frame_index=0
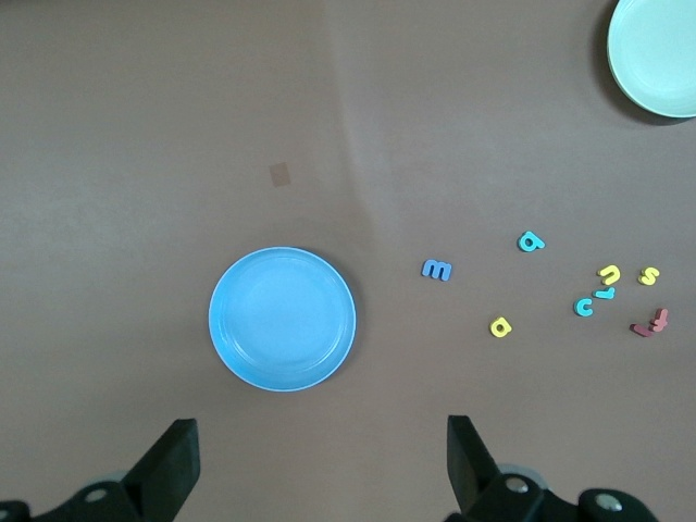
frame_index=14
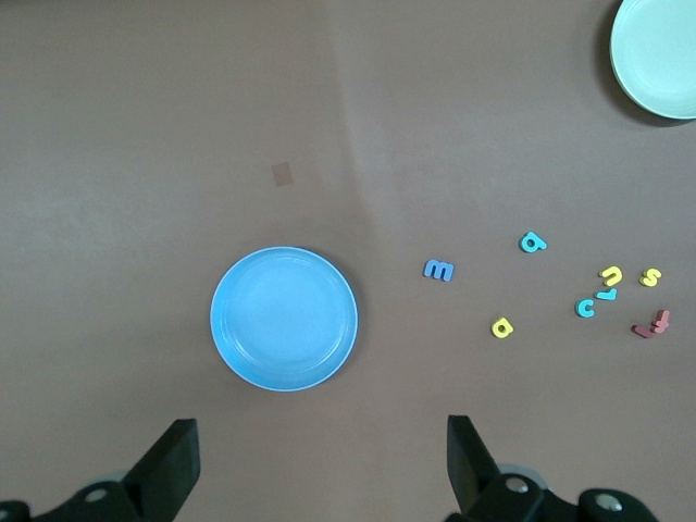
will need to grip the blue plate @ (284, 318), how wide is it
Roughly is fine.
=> Just about 0.20 m.
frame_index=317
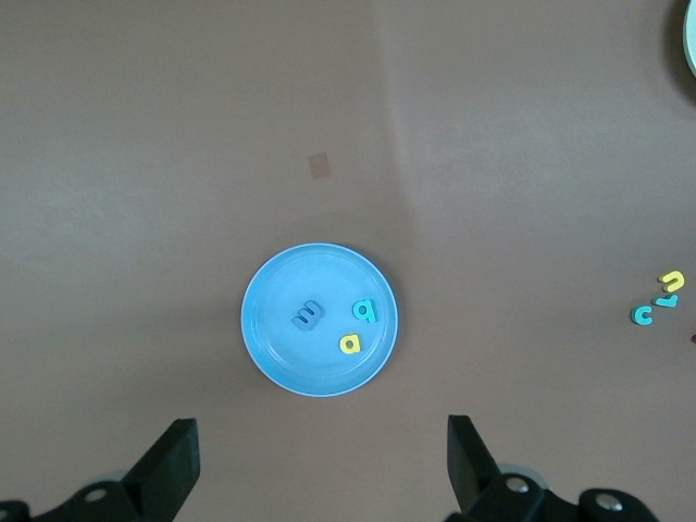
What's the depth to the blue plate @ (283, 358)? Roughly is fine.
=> 0.55 m from the camera.
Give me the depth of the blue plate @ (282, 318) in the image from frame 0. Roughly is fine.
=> 0.58 m from the camera.
